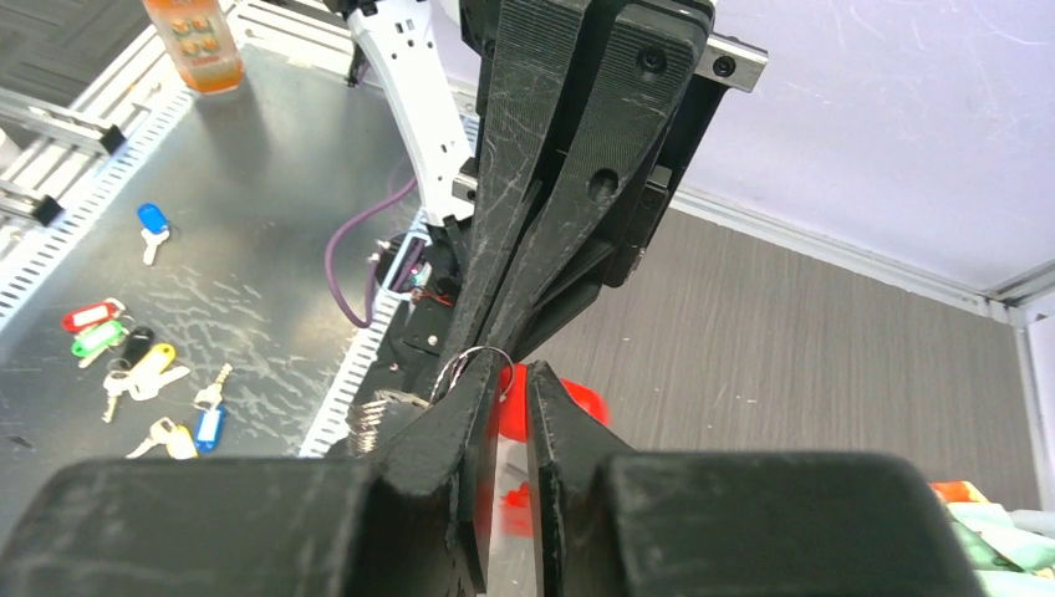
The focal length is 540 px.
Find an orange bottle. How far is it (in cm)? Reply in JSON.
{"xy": [222, 74], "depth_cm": 69.0}
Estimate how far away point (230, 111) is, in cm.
71.0
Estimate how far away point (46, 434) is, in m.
0.51
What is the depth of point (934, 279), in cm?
79.4
